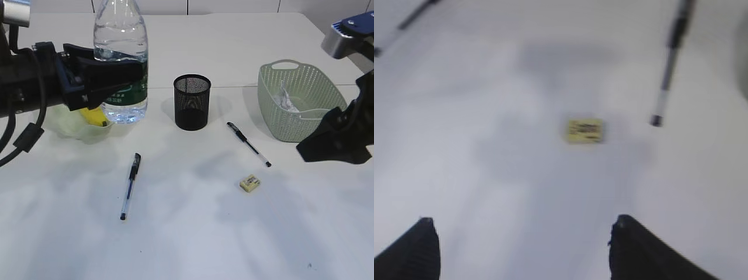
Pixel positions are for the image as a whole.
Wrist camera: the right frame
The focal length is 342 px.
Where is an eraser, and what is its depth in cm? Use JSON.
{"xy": [585, 130], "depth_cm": 32.0}
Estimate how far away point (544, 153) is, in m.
0.33
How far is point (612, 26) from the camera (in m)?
0.35
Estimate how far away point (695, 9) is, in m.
0.35
